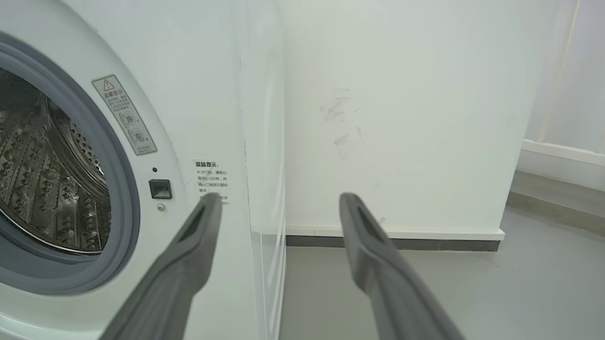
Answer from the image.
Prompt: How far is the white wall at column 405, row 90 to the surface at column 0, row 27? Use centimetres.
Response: roughly 83 cm

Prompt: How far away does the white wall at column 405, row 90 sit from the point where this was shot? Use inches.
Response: I'd say 34 in.

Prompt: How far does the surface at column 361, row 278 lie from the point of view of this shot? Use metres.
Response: That's 0.09 m.

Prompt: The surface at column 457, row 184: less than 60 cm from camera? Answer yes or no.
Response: No

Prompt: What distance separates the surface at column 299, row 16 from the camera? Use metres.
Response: It's roughly 0.80 m from the lens.

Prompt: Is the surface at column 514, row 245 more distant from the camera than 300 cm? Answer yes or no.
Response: No

